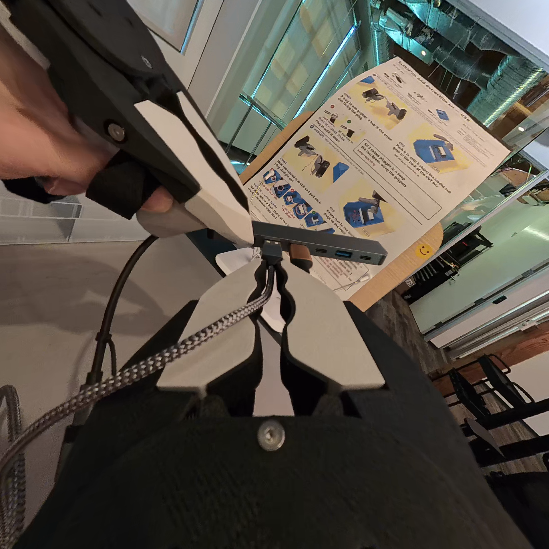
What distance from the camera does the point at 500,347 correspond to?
2.220 meters

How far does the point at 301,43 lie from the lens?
3686mm

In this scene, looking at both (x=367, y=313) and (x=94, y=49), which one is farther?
(x=367, y=313)

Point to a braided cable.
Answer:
(190, 344)

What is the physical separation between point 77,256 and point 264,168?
0.328m

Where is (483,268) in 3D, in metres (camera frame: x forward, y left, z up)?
(3.744, -3.405, 0.095)

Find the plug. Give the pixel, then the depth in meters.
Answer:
[272, 249], 0.147 meters

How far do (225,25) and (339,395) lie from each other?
372.6 centimetres

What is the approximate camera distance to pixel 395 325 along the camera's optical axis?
3.306 meters

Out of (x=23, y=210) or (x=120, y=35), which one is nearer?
(x=120, y=35)

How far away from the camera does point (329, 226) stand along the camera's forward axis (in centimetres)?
40.5

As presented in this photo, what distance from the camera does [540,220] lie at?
3572mm

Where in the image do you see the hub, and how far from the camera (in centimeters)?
(320, 245), 16.5 centimeters

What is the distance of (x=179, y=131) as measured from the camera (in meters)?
0.116

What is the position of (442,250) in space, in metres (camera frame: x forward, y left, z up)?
(3.344, -2.443, 0.351)

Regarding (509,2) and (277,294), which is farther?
(509,2)

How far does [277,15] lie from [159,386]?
12.848ft

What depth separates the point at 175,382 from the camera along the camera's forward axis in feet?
0.213

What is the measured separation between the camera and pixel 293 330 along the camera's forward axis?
0.267 ft

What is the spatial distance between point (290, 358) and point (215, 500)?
37 millimetres
